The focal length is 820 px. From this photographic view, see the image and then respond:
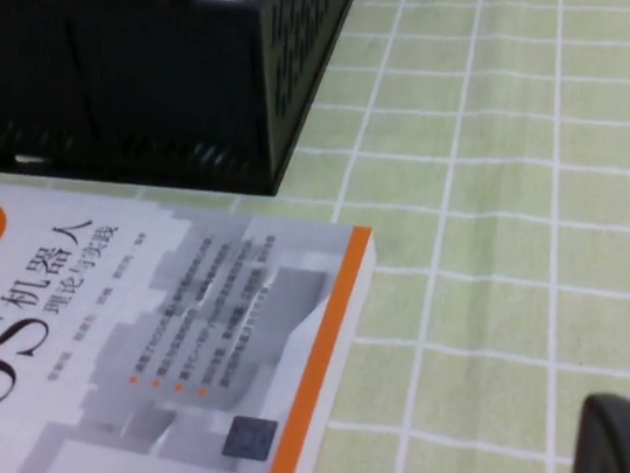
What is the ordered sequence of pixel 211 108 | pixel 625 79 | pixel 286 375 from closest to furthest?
pixel 286 375
pixel 211 108
pixel 625 79

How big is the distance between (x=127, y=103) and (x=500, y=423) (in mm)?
213

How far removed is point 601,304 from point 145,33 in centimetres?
21.9

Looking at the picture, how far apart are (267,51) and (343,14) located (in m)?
0.19

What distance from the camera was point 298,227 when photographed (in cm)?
35.3

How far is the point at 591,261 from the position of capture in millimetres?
354

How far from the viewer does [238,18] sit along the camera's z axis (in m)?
0.33

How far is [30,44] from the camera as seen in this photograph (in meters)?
0.36

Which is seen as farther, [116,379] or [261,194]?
[261,194]

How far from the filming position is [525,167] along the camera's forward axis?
0.40 metres

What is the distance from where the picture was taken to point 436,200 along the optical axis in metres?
0.39

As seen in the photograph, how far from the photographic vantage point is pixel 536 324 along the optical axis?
330mm

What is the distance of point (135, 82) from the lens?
36.6cm

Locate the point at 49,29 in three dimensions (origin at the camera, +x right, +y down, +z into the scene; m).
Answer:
(-0.115, -0.090, 0.356)

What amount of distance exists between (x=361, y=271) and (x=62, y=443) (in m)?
0.13

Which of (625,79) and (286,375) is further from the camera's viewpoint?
(625,79)

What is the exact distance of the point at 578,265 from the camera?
35.3 cm

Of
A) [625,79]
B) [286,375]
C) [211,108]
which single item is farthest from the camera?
[625,79]

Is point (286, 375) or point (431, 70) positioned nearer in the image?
point (286, 375)

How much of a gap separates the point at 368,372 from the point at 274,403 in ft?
0.16

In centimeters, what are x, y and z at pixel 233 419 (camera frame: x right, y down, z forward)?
(-2.8, 6.2, 27.9)

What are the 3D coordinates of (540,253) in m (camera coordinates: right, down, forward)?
(0.097, 0.007, 0.359)

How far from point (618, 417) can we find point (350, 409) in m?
0.20
